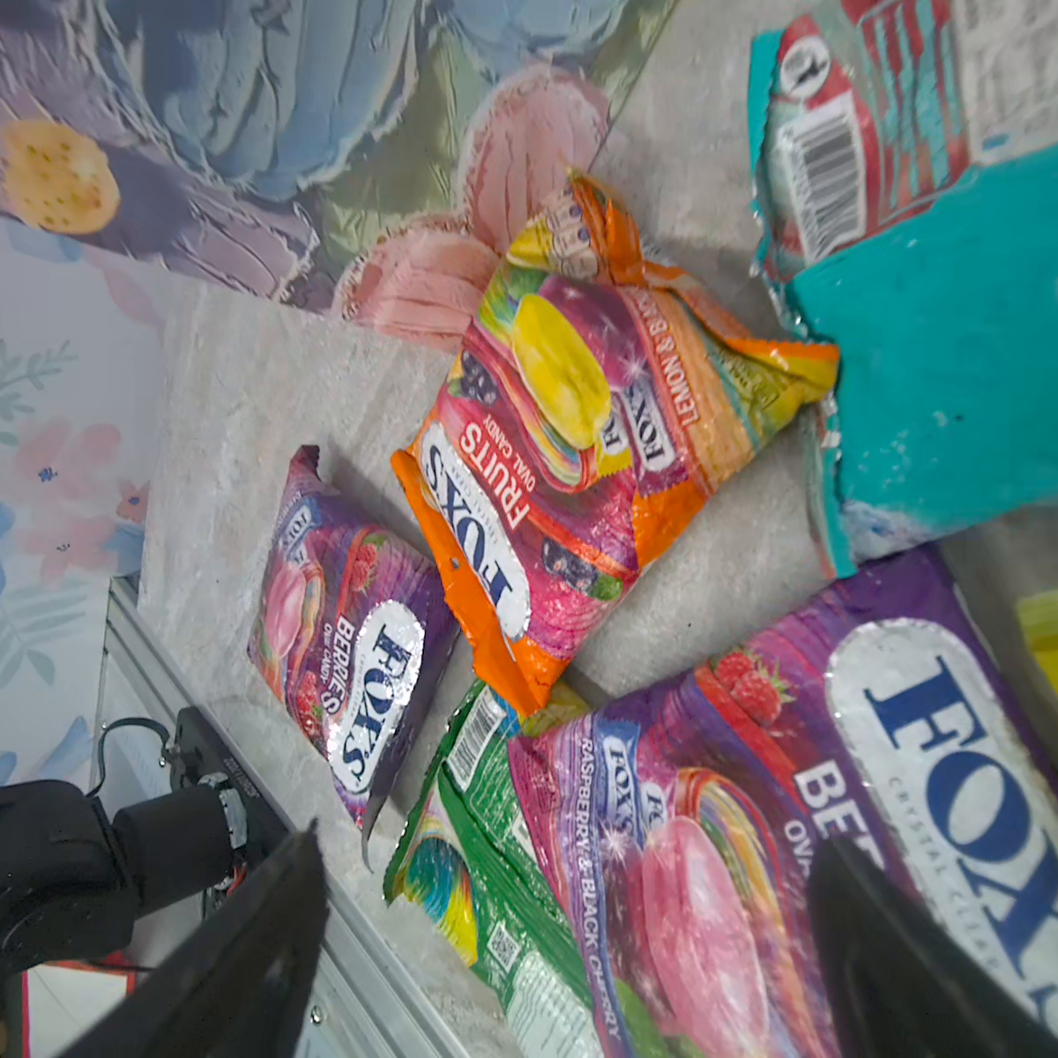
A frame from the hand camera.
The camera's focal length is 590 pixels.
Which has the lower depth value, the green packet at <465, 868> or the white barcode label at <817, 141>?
The white barcode label
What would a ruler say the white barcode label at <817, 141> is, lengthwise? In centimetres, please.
3.4 cm
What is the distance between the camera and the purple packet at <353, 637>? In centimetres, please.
28.0 cm
